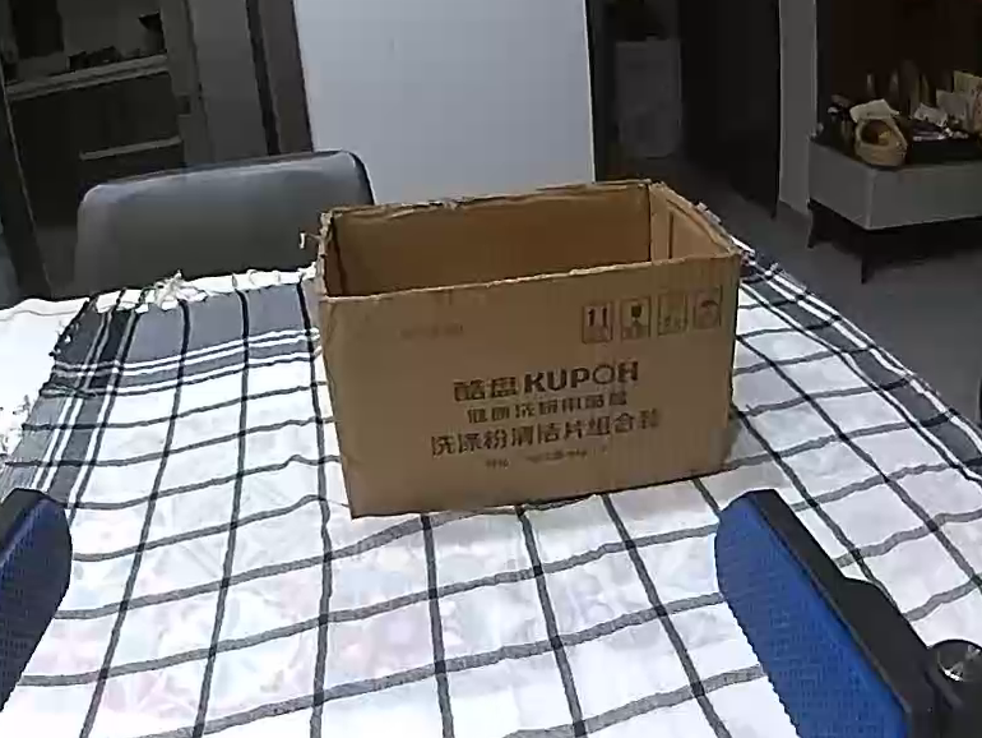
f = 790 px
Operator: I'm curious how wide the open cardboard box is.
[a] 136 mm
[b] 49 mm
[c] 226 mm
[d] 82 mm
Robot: [c]
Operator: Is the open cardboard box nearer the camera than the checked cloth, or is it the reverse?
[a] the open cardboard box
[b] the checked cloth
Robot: [b]
